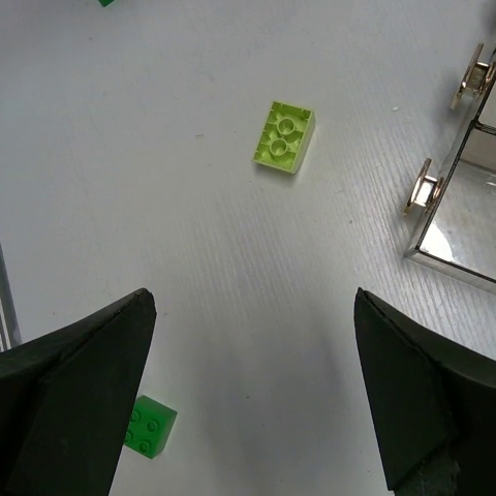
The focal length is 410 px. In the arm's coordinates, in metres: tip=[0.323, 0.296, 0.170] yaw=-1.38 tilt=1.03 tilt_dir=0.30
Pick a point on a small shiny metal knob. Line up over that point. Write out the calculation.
Small shiny metal knob: pixel (424, 190)
Where the gripper would land: (300, 303)
Error right in the image ≈ 0.083 m
Error up in the image ≈ 0.071 m
Image right, in the arm's axes = (cos(yaw), sin(yaw)) = (cos(-1.38), sin(-1.38)) = (0.190, -0.982)
Image up, in the arm's axes = (-sin(yaw), cos(yaw)) = (0.982, 0.190)
Move = error right × image right + error up × image up = 0.083 × (0.190, -0.982) + 0.071 × (0.982, 0.190) = (0.085, -0.068) m
New position = tip + move = (0.323, 0.296) + (0.085, -0.068) = (0.408, 0.228) m
Length of the move = √(0.085² + (-0.068)²) = 0.109 m
Lined up before the move (within 0.02 m)? 0.109 ≥ 0.02, so no
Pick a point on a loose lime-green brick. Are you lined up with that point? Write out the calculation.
Loose lime-green brick: pixel (284, 135)
Where the gripper would land: (300, 303)
Error right in the image ≈ -0.008 m
Error up in the image ≈ 0.120 m
Image right, in the arm's axes = (cos(yaw), sin(yaw)) = (cos(-1.38), sin(-1.38)) = (0.190, -0.982)
Image up, in the arm's axes = (-sin(yaw), cos(yaw)) = (0.982, 0.190)
Move = error right × image right + error up × image up = -0.008 × (0.190, -0.982) + 0.120 × (0.982, 0.190) = (0.116, 0.031) m
New position = tip + move = (0.323, 0.296) + (0.116, 0.031) = (0.439, 0.327) m
Length of the move = √(0.116² + 0.031²) = 0.120 m
Lined up (within 0.02 m)? 0.120 ≥ 0.02, so no
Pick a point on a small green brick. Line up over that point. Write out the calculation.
Small green brick: pixel (150, 426)
Where the gripper would land: (300, 303)
Error right in the image ≈ -0.110 m
Error up in the image ≈ -0.091 m
Image right, in the arm's axes = (cos(yaw), sin(yaw)) = (cos(-1.38), sin(-1.38)) = (0.190, -0.982)
Image up, in the arm's axes = (-sin(yaw), cos(yaw)) = (0.982, 0.190)
Move = error right × image right + error up × image up = -0.110 × (0.190, -0.982) + (-0.091) × (0.982, 0.190) = (-0.110, 0.091) m
New position = tip + move = (0.323, 0.296) + (-0.110, 0.091) = (0.213, 0.387) m
Length of the move = √((-0.110)² + 0.091²) = 0.143 m
Lined up before the move (within 0.02 m)? 0.143 ≥ 0.02, so no
